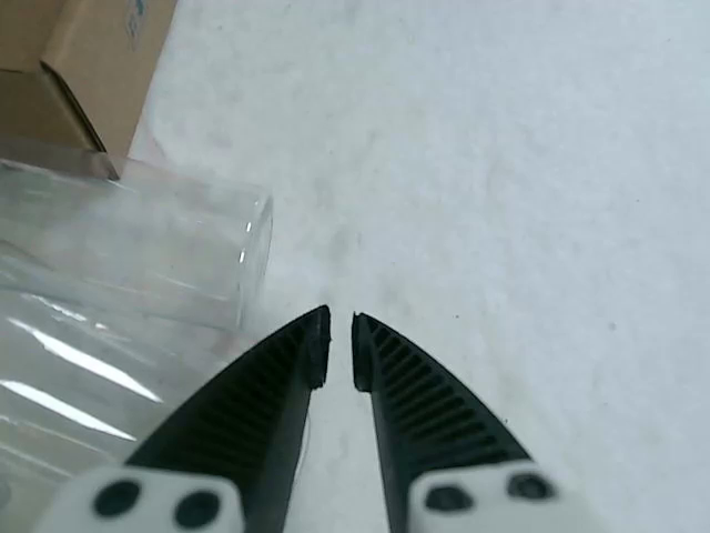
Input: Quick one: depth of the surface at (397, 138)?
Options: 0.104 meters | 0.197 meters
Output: 0.197 meters
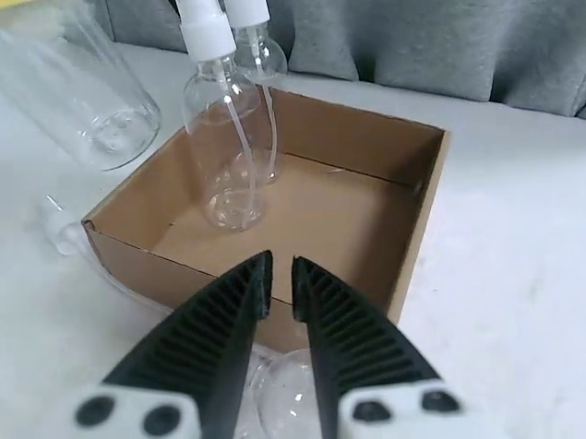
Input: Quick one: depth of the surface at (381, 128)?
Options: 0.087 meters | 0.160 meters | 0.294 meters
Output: 0.294 meters
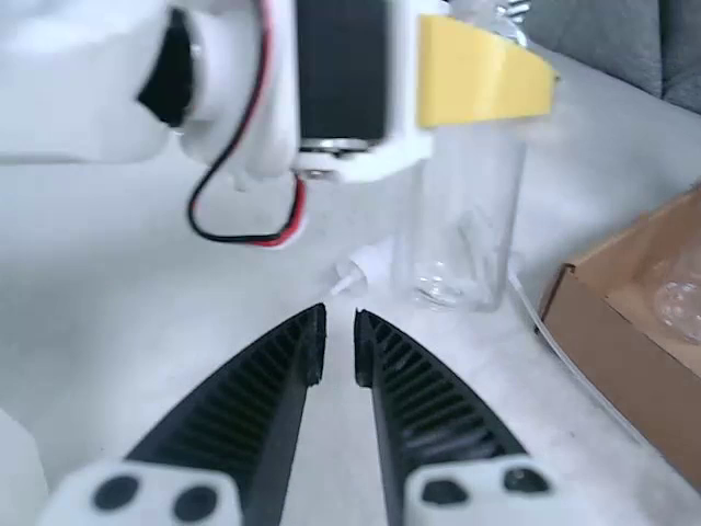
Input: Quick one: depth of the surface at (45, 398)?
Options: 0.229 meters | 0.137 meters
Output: 0.229 meters
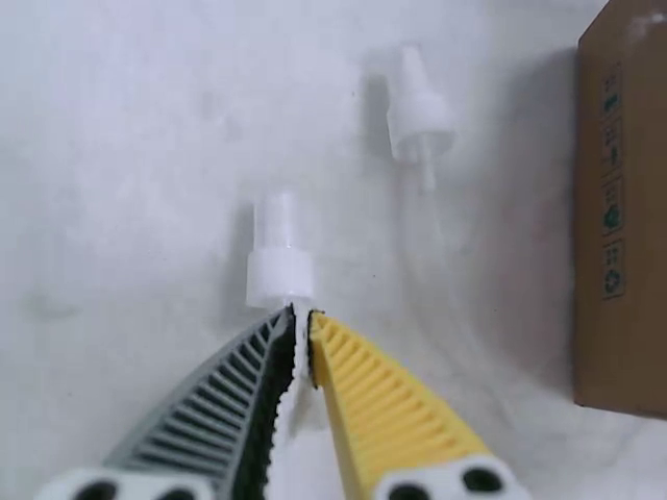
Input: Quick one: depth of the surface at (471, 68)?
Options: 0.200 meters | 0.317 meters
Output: 0.200 meters
